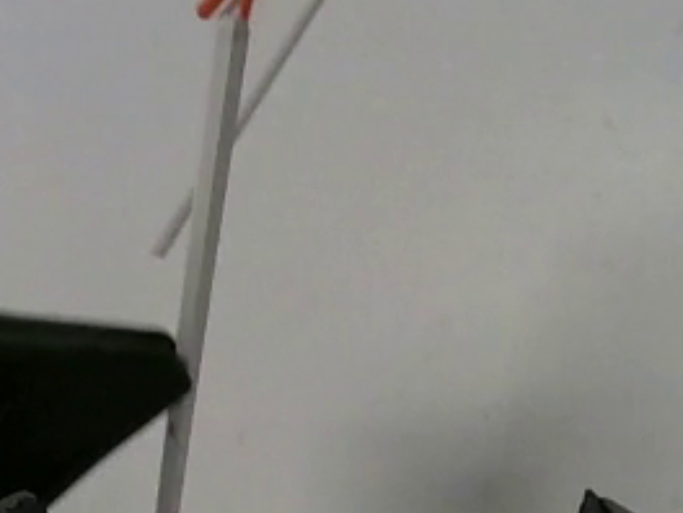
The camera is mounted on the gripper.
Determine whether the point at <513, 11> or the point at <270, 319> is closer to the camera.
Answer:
the point at <513, 11>
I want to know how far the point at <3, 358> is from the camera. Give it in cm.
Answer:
23 centimeters
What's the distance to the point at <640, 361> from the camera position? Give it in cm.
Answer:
29 centimeters
